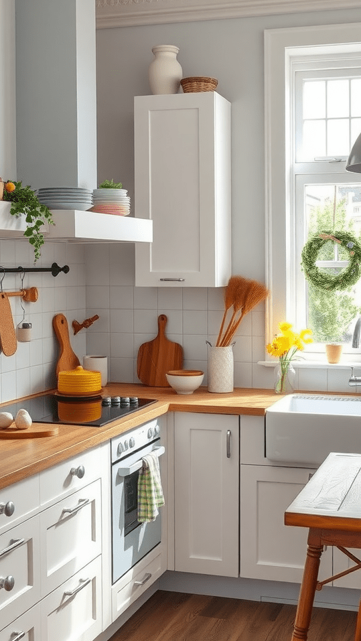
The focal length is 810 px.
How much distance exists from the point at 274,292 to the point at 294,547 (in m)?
1.21

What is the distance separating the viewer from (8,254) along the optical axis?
3525 mm

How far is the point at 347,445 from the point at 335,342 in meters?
0.84

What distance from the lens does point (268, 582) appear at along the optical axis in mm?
3679

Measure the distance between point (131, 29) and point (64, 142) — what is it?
1191 millimetres

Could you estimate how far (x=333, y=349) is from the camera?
3911 mm

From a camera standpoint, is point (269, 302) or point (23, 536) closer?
point (23, 536)

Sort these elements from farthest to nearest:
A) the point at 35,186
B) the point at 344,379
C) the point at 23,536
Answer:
the point at 344,379
the point at 35,186
the point at 23,536

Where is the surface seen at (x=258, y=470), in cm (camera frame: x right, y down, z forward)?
(34, 65, 350)

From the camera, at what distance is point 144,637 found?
10.8 feet

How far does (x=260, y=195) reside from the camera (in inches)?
157

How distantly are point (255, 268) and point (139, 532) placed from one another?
1.42m

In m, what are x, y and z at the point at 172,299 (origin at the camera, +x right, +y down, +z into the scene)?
(-0.04, -0.11, 4.16)

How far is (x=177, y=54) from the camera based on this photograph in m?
4.08

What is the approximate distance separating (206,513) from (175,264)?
1160 mm

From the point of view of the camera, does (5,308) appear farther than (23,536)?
Yes

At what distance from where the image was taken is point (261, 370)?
159 inches

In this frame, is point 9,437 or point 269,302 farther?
point 269,302

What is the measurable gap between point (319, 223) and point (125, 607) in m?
2.03

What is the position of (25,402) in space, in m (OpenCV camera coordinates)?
(-0.67, 0.35, 3.53)

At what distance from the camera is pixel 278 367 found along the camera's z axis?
393 centimetres

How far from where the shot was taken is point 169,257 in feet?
12.7

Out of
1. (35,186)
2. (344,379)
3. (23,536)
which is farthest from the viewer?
(344,379)
